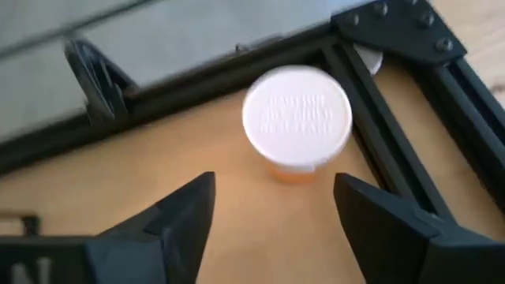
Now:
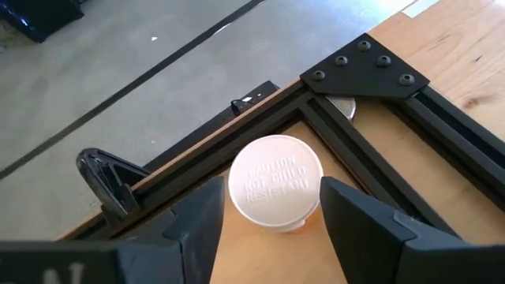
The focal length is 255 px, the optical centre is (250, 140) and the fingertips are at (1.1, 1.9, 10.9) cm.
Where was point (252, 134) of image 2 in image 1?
[268, 65]
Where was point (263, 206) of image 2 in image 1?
[275, 139]
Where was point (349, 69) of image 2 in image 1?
[387, 21]
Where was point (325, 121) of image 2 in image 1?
[346, 70]
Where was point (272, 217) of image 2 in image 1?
[281, 152]
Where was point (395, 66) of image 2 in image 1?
[436, 29]
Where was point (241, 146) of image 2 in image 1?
[255, 73]
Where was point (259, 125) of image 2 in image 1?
[276, 58]
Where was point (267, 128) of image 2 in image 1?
[286, 62]
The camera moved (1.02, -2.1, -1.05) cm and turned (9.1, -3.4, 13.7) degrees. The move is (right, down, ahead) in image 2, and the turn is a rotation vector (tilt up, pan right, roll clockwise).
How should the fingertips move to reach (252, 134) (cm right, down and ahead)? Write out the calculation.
Same point in image 1: (268, 65)
Lens distortion: small
With the camera's turn undone = (268, 65) rotated by (-9.1, 3.4, -13.7) degrees = (269, 103)
Shift in y = 103 - 134 = -31 px
Pixels from centre = 103 - 140 = -37 px
Depth = (focal length * move down - pixels from centre * move ahead) / shift = (255 * (-2.1) - (-37) * (-1.05)) / (-31) = (-535.5 - 38.85) / (-31) = -574.35 / (-31) = 18.5 cm
Right of the camera = (x - centre x) * depth / focal length = (252 - 250) * 18.5 / 255 = 0.1 cm
Down from the camera = (y - centre y) * depth / focal length = (134 - 140) * 18.5 / 255 = -0.4 cm
From the fingertips = (right, down, depth) - fingertips = (0.1, -0.4, 18.5) - (1.1, 1.9, 10.9) = (-1.0, -2.3, 7.6) cm
Between the fingers? no
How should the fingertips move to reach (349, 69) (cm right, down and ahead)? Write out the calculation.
Same point in image 1: (387, 21)
Lens distortion: small
With the camera's turn undone = (387, 21) rotated by (-9.1, 3.4, -13.7) degrees = (370, 35)
Shift in y = 35 - 69 = -34 px
Pixels from centre = 35 - 140 = -105 px
Depth = (focal length * move down - pixels from centre * move ahead) / shift = (255 * (-2.1) - (-105) * (-1.05)) / (-34) = (-535.5 - 110.25) / (-34) = -645.75 / (-34) = 19.0 cm
Right of the camera ~ 7.5 cm
Down from the camera ~ -5.4 cm
From the fingertips = (right, down, depth) - fingertips = (7.5, -5.4, 19.0) - (1.1, 1.9, 10.9) = (6.4, -7.3, 8.1) cm
Between the fingers? no
